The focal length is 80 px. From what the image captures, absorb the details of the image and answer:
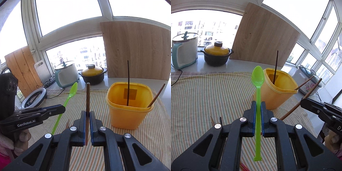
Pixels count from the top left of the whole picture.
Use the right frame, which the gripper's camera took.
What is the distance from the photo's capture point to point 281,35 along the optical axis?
0.531 meters

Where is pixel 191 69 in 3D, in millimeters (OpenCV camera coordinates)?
(-336, -78, 312)

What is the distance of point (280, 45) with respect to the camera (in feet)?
1.981

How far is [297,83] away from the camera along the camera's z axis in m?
0.571

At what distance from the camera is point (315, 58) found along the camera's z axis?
121.7 cm

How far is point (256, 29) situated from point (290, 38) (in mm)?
334

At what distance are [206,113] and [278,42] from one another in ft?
2.192

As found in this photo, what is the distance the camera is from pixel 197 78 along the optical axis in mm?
294

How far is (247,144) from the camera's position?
20.6 centimetres

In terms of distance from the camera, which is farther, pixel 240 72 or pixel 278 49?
pixel 278 49

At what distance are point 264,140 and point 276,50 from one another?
643 mm

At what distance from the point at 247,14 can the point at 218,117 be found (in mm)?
544

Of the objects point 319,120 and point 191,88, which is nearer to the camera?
point 191,88

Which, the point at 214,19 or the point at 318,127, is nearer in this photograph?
the point at 214,19

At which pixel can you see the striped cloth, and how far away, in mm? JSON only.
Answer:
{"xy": [191, 98], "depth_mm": 225}

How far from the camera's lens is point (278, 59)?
718mm

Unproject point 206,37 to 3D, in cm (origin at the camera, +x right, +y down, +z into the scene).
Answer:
(-35.7, -33.5, 42.2)

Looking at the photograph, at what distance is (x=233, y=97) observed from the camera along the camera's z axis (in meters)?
0.316
